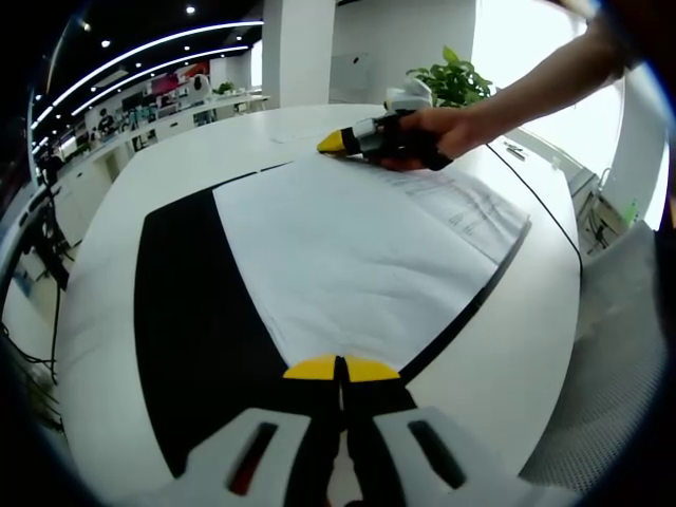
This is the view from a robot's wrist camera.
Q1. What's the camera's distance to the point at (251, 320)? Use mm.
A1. about 136 mm

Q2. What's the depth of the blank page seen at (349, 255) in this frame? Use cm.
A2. about 18.0 cm

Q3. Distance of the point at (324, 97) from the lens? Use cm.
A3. about 248.3 cm

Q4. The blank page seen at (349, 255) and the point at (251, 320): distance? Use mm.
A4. about 91 mm

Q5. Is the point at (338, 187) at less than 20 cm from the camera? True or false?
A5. false

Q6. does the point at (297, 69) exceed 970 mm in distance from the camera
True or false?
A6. true

